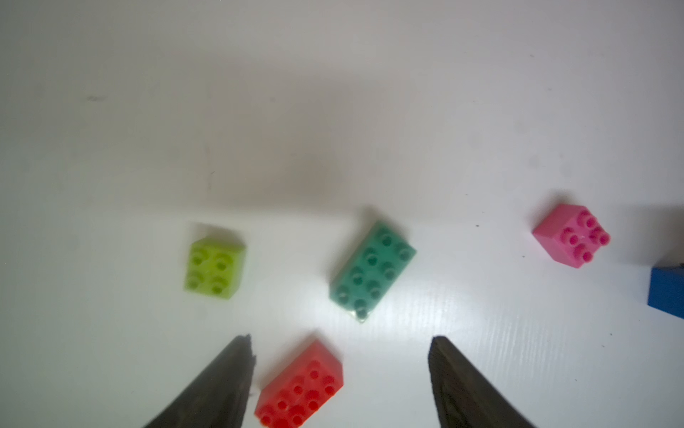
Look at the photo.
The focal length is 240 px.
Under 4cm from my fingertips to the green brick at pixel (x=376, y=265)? No.
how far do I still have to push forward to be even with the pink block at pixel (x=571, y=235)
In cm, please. 8.2cm.
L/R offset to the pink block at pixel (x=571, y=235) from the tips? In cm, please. Right: 16.4cm.
